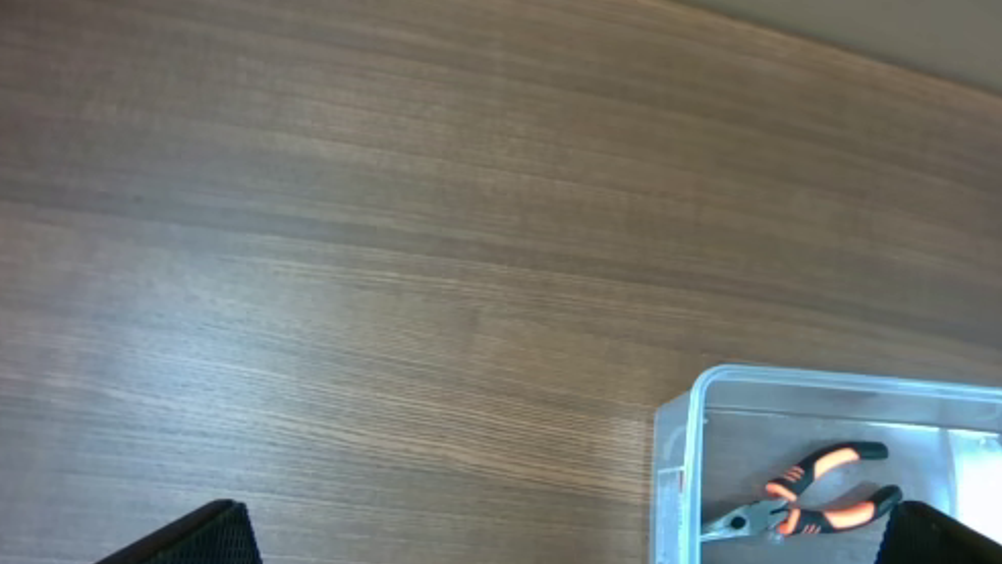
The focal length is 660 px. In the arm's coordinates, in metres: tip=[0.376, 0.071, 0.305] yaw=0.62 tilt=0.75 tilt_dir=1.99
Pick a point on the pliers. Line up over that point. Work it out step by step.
Pliers: pixel (772, 514)
Going straight down, the gripper lands at: (474, 498)
Error right in the picture ≈ 0.187 m
Error up in the picture ≈ -0.008 m
Picture right, in the arm's axes = (cos(yaw), sin(yaw)) = (cos(0.62), sin(0.62)) = (0.814, 0.581)
Picture up, in the arm's axes = (-sin(yaw), cos(yaw)) = (-0.581, 0.814)
Move = error right × picture right + error up × picture up = 0.187 × (0.814, 0.581) + (-0.008) × (-0.581, 0.814) = (0.157, 0.102) m
Goal = tip + move = (0.376, 0.071) + (0.157, 0.102) = (0.533, 0.173) m
Distance to move = √(0.157² + 0.102²) = 0.187 m
Lined up already (within 0.02 m)? 0.187 ≥ 0.02, so no
